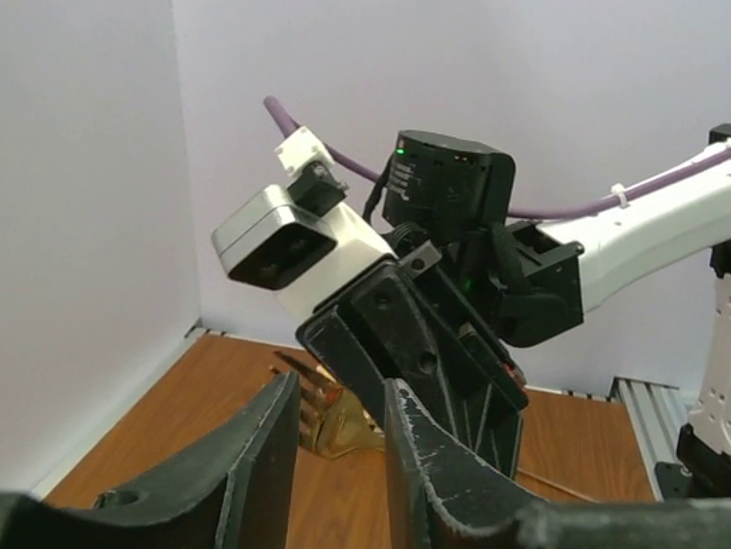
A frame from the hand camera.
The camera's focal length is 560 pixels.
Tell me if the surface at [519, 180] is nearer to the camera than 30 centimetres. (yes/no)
No.

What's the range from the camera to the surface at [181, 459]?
About 8.8 centimetres.

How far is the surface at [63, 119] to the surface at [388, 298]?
About 55.2 centimetres.

